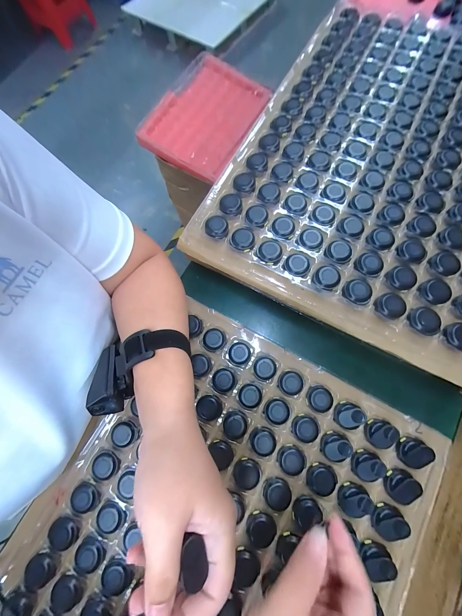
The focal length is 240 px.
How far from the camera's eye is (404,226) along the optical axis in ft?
0.934

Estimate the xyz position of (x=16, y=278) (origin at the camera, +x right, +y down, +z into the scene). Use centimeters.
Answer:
(-16.0, -2.2, 17.8)

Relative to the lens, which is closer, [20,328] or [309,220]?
[20,328]

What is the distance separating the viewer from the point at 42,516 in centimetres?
26.4

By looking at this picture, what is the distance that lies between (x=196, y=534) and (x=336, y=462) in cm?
17.6

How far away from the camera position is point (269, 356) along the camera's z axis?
301 mm

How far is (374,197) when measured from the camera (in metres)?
0.297

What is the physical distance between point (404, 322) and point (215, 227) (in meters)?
0.235

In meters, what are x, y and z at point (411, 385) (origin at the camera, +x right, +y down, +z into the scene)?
(0.218, 0.093, 0.287)

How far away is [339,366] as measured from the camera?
30.3 centimetres

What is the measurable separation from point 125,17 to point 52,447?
2645 millimetres

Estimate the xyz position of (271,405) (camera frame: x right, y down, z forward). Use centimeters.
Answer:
(4.8, 11.6, 28.4)

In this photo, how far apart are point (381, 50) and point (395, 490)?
589 millimetres

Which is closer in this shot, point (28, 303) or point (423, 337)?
point (28, 303)

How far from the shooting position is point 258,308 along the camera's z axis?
0.332m

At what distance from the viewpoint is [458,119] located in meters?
0.317

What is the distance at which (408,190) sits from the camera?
0.973 ft

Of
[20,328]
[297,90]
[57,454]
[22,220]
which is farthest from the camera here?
[297,90]

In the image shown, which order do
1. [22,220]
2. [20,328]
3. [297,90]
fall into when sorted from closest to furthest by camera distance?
[22,220] → [20,328] → [297,90]

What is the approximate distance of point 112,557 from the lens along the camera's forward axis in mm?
251

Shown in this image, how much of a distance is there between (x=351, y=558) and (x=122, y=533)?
0.231 meters

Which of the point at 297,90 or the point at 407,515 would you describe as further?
the point at 297,90

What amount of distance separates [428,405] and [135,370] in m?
0.330
